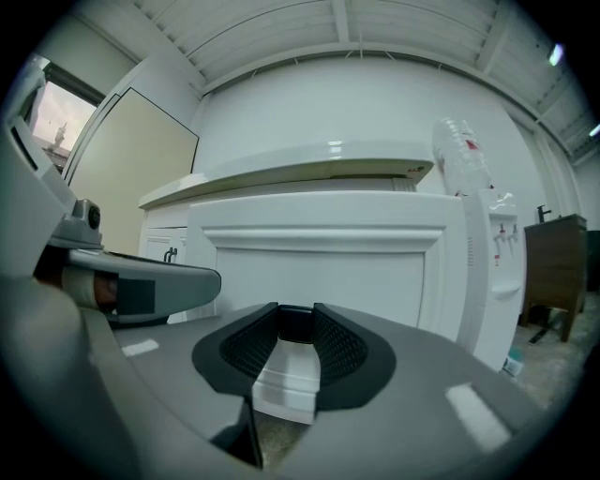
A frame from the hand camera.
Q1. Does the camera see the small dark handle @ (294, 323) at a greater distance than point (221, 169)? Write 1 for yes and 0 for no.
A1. 0

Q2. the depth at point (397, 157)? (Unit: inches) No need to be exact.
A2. about 8 inches

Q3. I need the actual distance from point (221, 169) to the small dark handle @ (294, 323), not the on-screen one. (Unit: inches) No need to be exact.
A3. about 14 inches

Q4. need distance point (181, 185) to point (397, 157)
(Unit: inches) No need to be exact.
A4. about 21 inches

